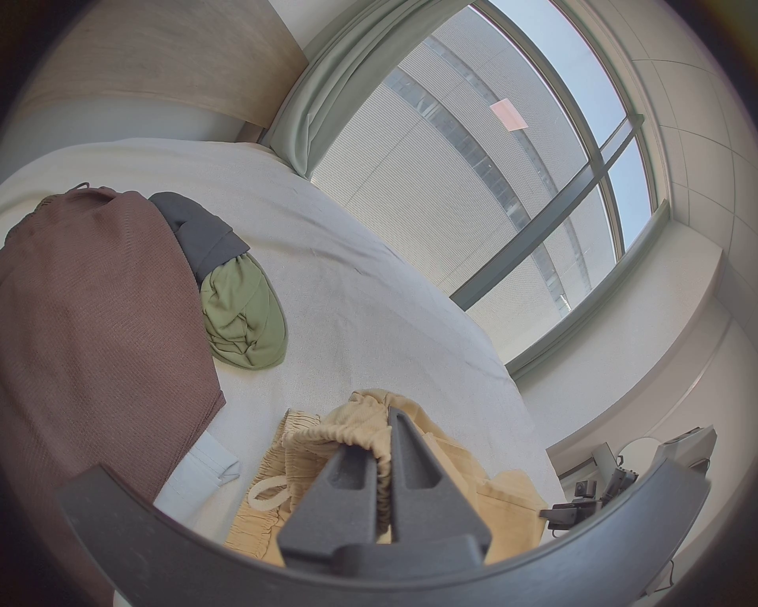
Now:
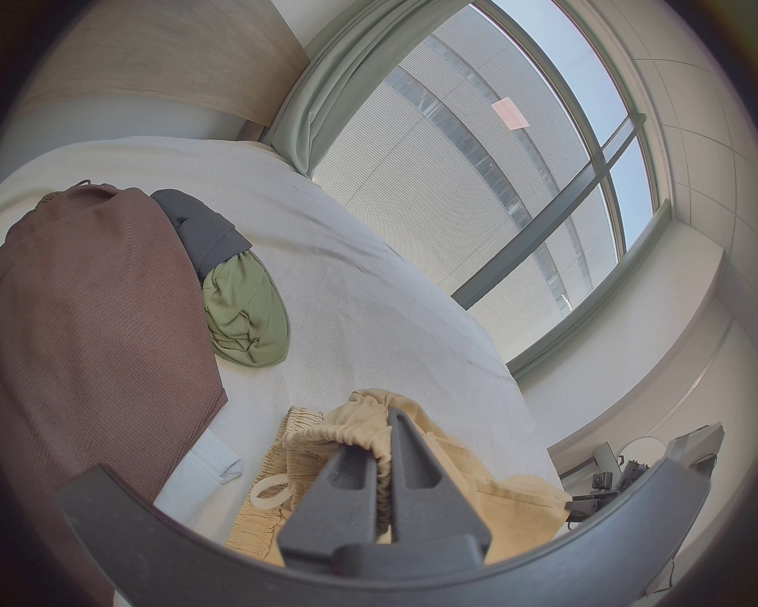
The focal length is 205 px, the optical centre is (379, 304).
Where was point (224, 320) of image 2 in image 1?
[222, 323]
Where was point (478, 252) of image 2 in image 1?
[476, 253]
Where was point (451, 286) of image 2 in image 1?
[449, 287]
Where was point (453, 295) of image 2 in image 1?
[451, 297]
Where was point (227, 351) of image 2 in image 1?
[225, 354]
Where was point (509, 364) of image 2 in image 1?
[508, 365]
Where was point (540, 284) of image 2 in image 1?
[539, 285]
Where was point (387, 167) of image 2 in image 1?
[385, 169]
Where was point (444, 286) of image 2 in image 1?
[442, 287]
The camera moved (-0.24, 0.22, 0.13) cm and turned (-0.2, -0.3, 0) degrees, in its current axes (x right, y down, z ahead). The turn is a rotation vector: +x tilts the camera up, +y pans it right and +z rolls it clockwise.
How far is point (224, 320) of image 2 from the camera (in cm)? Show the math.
Match in image 1: (222, 323)
Lens distortion: too large to triangulate
Depth ≈ 17.3 cm
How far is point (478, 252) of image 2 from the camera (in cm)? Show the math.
Match in image 1: (476, 253)
Lens distortion: too large to triangulate
Depth ≈ 135.8 cm
